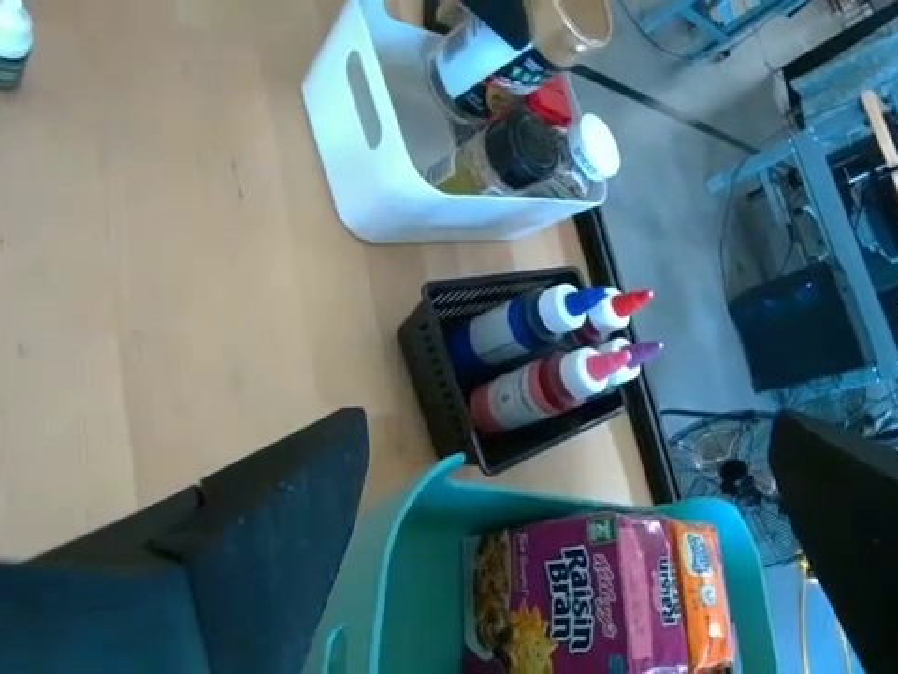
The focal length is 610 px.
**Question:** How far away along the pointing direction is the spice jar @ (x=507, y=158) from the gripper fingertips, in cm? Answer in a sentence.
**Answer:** Ignoring sideways offset, the spice jar @ (x=507, y=158) is ahead of the fingertips along the gripper's pointing direction by 27.2 centimeters.

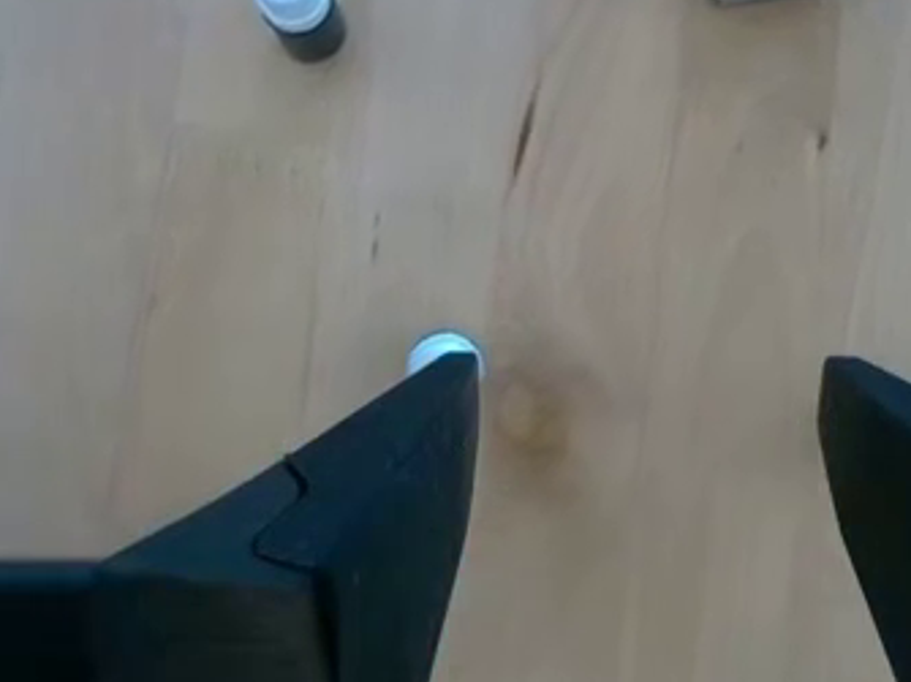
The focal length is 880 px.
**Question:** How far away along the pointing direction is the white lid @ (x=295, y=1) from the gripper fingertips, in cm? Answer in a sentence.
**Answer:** Ignoring sideways offset, the white lid @ (x=295, y=1) is ahead of the fingertips along the gripper's pointing direction by 12.2 centimeters.

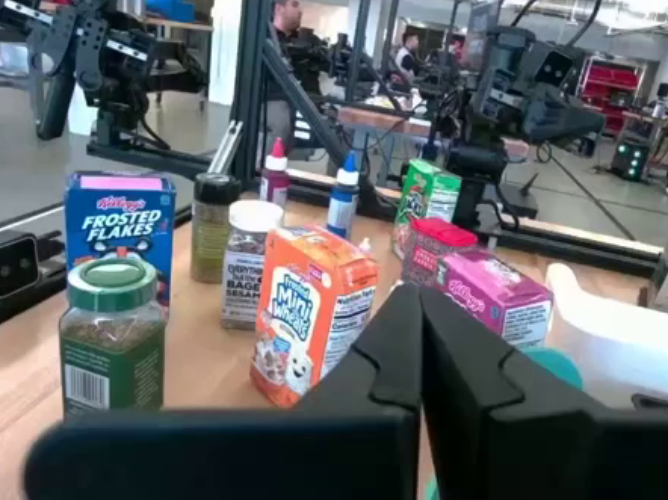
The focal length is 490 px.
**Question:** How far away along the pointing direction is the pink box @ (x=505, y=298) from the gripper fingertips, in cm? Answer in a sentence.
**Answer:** Ignoring sideways offset, the pink box @ (x=505, y=298) is ahead of the fingertips along the gripper's pointing direction by 16.1 centimeters.

